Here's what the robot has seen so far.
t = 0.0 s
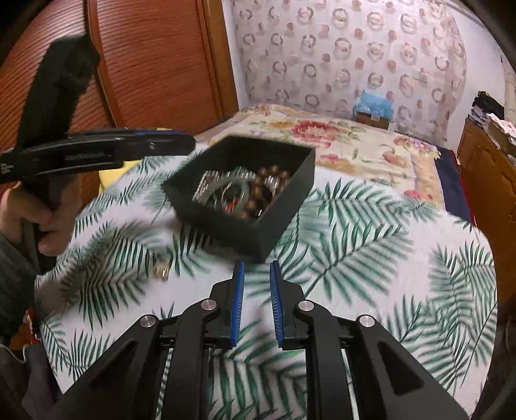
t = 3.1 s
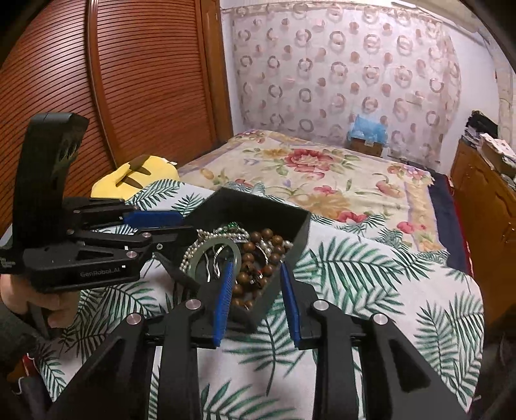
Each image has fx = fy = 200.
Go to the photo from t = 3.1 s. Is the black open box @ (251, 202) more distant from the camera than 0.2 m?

yes

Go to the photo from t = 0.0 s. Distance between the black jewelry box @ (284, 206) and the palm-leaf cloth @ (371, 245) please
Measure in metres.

Just about 0.099 m.

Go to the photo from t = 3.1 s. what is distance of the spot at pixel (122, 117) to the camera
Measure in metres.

The depth is 0.666 m.

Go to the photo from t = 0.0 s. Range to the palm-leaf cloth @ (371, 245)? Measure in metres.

Around 0.177 m.

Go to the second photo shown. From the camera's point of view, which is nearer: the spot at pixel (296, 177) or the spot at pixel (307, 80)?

The spot at pixel (296, 177) is closest.

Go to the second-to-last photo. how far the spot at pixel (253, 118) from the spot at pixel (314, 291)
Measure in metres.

That's roughly 1.202 m.

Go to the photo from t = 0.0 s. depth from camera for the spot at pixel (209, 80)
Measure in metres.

Its depth is about 1.037 m.

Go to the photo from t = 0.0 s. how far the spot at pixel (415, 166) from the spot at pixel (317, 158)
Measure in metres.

The distance is about 0.531 m.

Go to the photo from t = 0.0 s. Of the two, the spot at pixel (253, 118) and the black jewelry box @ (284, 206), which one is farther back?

The spot at pixel (253, 118) is the farther one.

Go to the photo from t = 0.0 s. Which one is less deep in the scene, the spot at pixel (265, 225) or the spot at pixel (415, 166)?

The closer one is the spot at pixel (265, 225).

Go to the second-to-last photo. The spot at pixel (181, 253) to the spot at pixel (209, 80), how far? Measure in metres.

Around 1.271 m, point to point.

